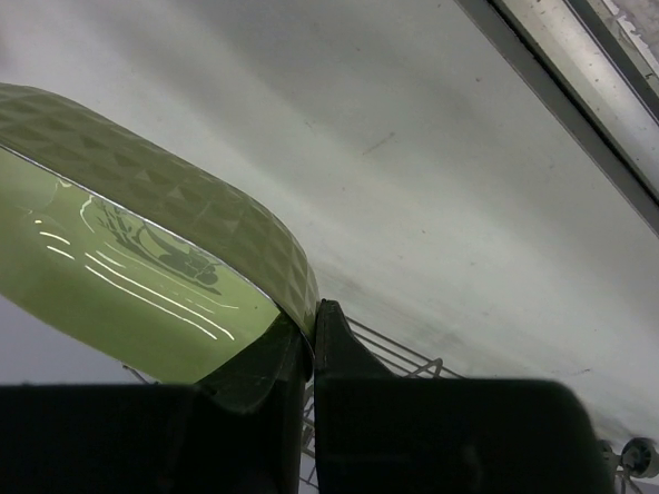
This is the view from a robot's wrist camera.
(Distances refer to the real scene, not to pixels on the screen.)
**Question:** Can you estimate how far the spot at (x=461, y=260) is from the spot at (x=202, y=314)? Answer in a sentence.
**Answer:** In the real scene, the spot at (x=202, y=314) and the spot at (x=461, y=260) are separated by 7 inches, point to point.

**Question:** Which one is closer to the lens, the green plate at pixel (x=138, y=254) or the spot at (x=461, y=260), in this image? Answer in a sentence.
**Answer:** Of the green plate at pixel (x=138, y=254) and the spot at (x=461, y=260), the one in front from the camera's view is the green plate at pixel (x=138, y=254).

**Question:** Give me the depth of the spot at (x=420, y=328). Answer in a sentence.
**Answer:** The range from the camera to the spot at (x=420, y=328) is 17 inches.

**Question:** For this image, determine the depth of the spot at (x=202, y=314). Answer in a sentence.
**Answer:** From the lens, the spot at (x=202, y=314) is about 8 inches away.

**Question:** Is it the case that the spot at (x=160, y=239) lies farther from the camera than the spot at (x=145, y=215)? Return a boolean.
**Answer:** True

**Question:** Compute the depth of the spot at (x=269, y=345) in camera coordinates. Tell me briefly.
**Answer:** The spot at (x=269, y=345) sits 4 inches from the camera.

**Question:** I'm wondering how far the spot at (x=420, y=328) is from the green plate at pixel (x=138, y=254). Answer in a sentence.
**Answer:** The direct distance between the green plate at pixel (x=138, y=254) and the spot at (x=420, y=328) works out to 12 inches.

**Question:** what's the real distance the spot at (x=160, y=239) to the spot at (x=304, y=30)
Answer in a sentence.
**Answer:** The spot at (x=160, y=239) and the spot at (x=304, y=30) sit about 5 inches from each other.

